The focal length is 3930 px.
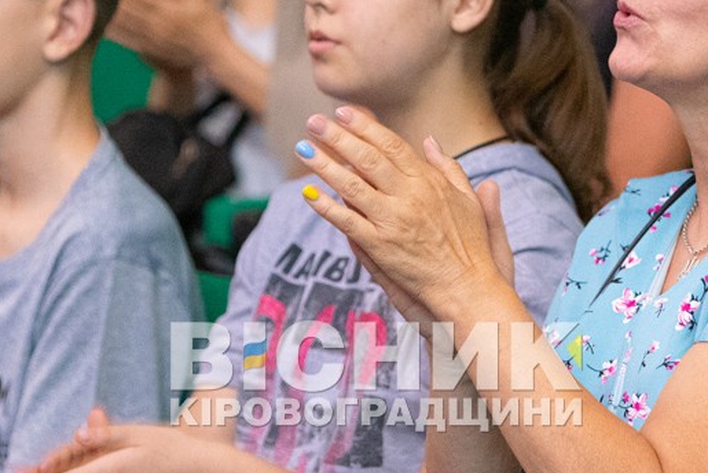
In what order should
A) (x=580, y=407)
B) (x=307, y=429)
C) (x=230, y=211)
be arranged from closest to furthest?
(x=580, y=407) < (x=307, y=429) < (x=230, y=211)

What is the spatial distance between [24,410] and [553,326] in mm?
712

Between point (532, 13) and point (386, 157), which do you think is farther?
point (532, 13)

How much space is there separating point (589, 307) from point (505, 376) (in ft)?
1.36

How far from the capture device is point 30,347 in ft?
12.7

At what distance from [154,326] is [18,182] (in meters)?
0.31

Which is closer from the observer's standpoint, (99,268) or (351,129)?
(351,129)

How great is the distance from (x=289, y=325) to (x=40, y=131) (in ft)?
1.56

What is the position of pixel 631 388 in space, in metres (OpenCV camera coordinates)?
(0.22, 0.12, 3.08)

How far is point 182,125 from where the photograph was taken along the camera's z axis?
5.33 meters

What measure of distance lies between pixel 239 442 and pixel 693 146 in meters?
0.81

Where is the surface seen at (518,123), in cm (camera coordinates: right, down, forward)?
(16, -11, 388)

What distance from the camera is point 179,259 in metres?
4.04

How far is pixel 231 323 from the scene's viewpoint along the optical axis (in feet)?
12.8

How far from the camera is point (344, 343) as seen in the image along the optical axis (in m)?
3.72

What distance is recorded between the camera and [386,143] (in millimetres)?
2958

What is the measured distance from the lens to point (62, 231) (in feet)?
12.9

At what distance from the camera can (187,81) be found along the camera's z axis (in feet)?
18.9

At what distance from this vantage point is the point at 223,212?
199 inches

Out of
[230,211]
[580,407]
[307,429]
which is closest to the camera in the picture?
[580,407]

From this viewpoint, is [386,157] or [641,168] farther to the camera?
[641,168]

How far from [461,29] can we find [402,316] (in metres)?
0.34

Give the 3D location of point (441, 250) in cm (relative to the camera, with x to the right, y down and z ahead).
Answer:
(7, 1, 294)
